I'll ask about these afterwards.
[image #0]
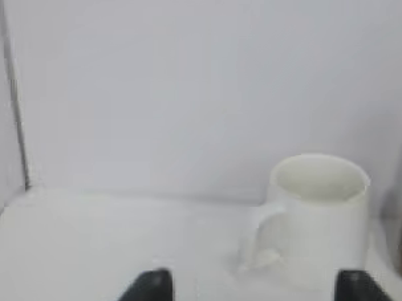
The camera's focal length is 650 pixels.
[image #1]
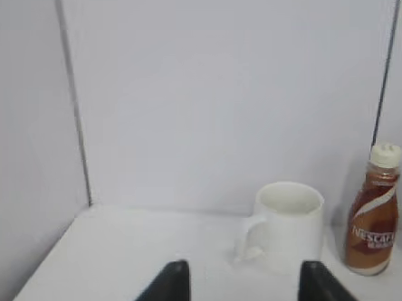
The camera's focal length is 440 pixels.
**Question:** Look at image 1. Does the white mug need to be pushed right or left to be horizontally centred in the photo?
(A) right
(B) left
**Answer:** (B) left

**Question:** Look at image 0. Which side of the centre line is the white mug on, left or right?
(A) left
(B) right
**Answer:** (B) right

